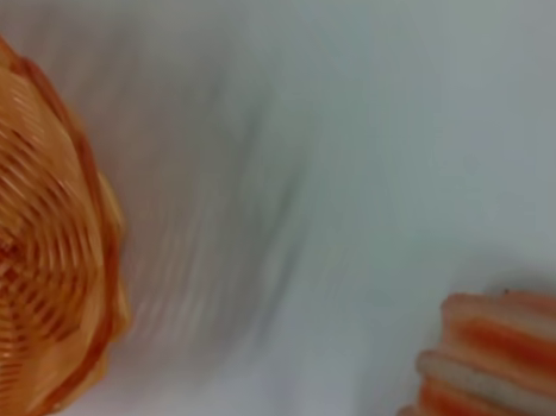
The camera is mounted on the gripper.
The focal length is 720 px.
Which is nearer to us in this shot, the spot at (401, 21) or the spot at (437, 370)?
spot at (437, 370)
Which is nearer to us in this shot, the spot at (132, 266) or the spot at (437, 413)?
spot at (437, 413)
Which is nearer to us in this shot, the spot at (150, 42) or the spot at (19, 408)?
spot at (19, 408)
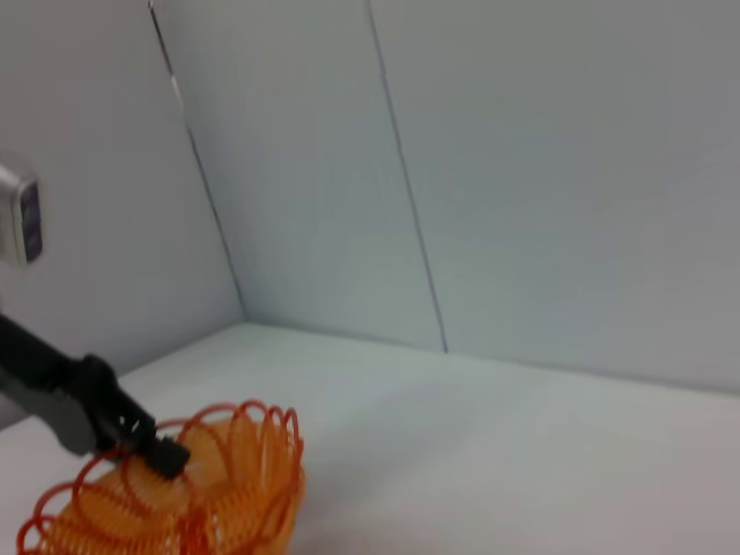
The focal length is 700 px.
Which is nearer to us in this shot, the spot at (244, 261) or the spot at (485, 485)?
spot at (485, 485)
Which is nearer to us in this shot, the spot at (291, 193) or the spot at (604, 29)?
spot at (604, 29)
Which is nearer to us in this shot, the spot at (567, 533) or the spot at (130, 207)?
spot at (567, 533)
